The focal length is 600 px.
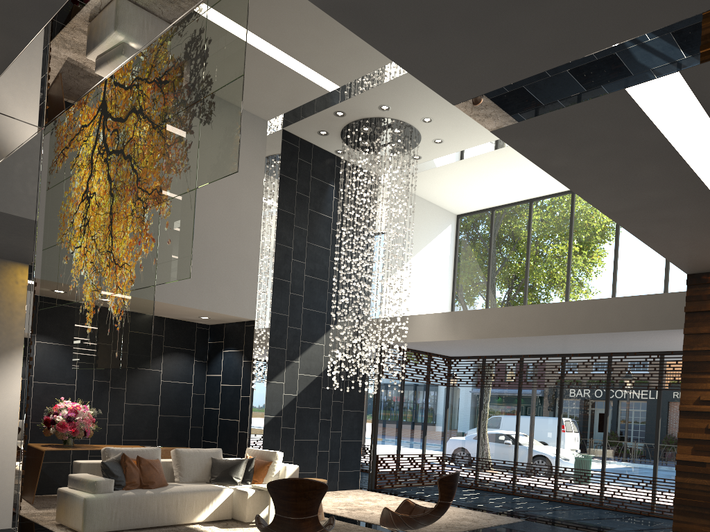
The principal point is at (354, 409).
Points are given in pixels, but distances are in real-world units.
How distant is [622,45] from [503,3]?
499mm

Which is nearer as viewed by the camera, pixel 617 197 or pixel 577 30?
pixel 577 30

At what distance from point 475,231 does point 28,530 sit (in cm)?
1027

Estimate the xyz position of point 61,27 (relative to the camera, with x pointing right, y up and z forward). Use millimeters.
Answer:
(-1089, 1418, 2217)

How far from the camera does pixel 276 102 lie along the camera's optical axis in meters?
8.82

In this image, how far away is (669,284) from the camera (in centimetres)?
1012

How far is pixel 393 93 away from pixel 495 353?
5.36 meters

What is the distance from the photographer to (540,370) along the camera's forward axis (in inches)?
456

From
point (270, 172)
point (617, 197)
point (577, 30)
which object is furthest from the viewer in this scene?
point (270, 172)

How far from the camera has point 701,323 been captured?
16.5 ft

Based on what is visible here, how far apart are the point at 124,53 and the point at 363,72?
6390mm

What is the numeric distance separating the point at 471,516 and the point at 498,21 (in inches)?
298

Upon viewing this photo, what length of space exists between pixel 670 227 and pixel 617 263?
739cm

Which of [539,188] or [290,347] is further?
[539,188]

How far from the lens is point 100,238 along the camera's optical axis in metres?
4.74

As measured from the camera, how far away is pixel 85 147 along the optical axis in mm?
5034

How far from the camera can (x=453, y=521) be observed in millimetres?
8390

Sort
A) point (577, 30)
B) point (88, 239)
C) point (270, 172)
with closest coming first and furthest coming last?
point (577, 30), point (88, 239), point (270, 172)

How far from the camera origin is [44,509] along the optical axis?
7.40 meters

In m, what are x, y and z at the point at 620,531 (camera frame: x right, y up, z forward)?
(3.75, -1.73, 8.44)

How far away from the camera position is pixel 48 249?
18.2 feet

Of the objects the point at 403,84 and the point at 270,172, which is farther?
the point at 270,172

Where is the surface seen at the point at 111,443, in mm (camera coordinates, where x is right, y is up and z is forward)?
(-3710, -522, 9128)
